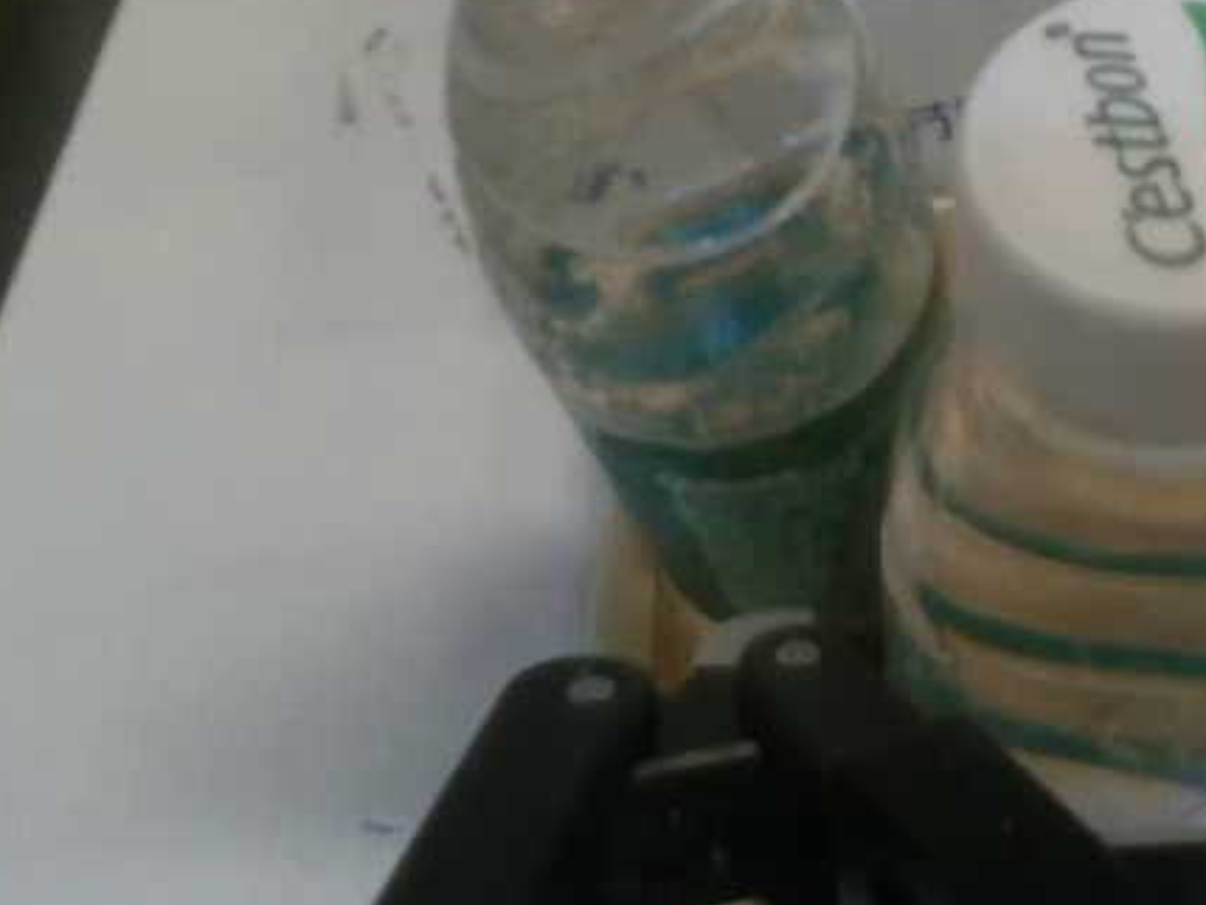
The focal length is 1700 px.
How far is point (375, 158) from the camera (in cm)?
40.7
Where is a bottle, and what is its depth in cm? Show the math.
Location: (698, 212)
Edges: (474, 231), (871, 65)
Span in the image = sqrt((871 - 474)^2 + (231 - 65)^2) = 430 px
True span: about 5.4 cm
Depth = focal length * true span / span in the image = 1700 * 5.4 / 430 = 21.3 cm
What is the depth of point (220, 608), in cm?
34.3
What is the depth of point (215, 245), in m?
0.400
